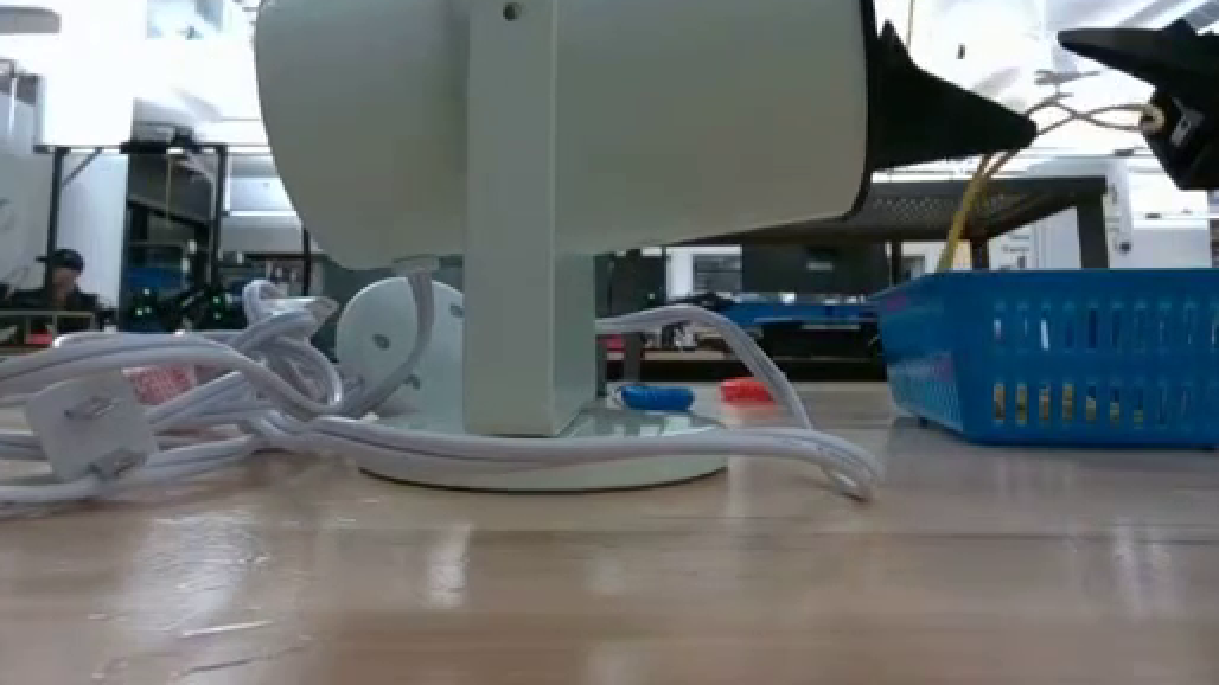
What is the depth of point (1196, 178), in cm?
38.7
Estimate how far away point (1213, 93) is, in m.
0.357
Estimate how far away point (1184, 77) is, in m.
0.357
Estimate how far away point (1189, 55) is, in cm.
36.5
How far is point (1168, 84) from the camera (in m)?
0.362
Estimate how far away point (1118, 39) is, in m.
0.371
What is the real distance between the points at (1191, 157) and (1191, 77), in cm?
7.0
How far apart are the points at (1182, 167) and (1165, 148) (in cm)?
1.4
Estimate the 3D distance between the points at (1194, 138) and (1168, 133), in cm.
2.3
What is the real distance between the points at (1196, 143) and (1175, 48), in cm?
6.4
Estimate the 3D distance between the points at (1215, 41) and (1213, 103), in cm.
4.0
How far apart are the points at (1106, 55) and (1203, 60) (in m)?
0.044
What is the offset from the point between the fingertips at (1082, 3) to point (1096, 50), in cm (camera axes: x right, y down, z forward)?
1.1, 2.0, 0.7
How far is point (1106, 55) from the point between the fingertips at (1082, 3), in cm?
2.8
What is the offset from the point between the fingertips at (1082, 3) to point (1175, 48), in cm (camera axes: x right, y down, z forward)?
5.0, 1.8, 1.0
